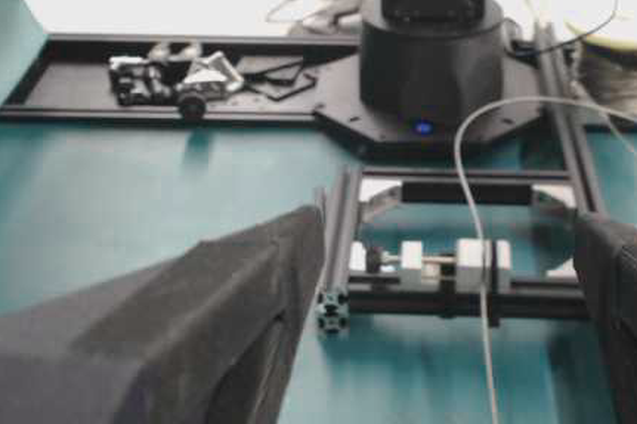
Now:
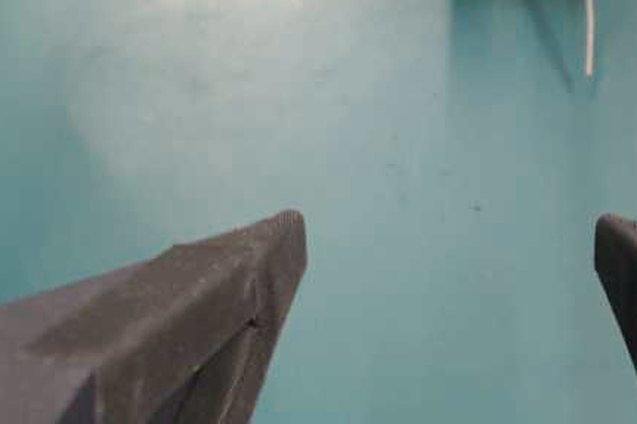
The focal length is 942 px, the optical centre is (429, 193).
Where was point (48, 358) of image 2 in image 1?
on the gripper
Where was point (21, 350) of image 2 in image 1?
on the gripper
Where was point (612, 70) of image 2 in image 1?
out of view
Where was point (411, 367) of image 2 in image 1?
out of view
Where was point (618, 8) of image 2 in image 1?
out of view
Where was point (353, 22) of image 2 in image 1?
out of view
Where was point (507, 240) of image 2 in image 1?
out of view
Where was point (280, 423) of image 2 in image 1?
out of view
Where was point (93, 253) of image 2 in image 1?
out of view
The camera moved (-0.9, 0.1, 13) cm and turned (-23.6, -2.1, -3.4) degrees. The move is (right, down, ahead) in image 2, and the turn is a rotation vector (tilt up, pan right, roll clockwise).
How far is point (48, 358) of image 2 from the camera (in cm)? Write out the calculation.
Match in image 1: it moves with the camera, so can't triangulate
Estimated depth ≈ 9.6 cm
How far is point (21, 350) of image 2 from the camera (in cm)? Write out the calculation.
Match in image 1: it moves with the camera, so can't triangulate
Estimated depth ≈ 9.8 cm
